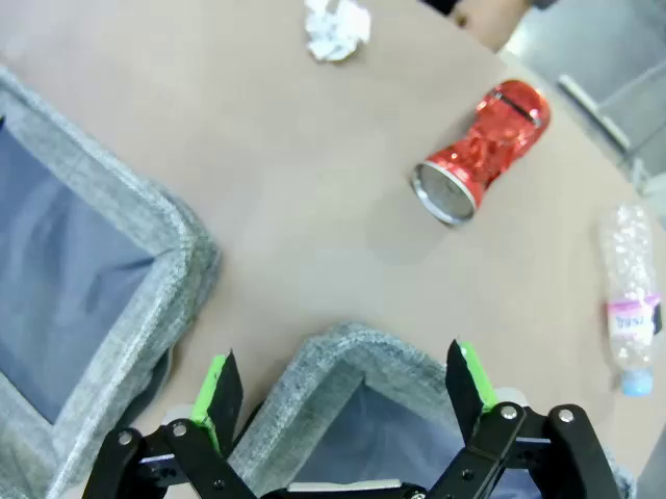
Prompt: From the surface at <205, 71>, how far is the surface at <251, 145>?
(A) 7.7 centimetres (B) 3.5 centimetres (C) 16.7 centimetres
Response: A

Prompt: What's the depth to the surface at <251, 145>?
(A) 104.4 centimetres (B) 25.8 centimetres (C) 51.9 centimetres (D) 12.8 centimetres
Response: B

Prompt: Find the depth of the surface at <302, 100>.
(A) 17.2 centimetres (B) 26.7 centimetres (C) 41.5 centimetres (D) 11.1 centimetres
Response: B

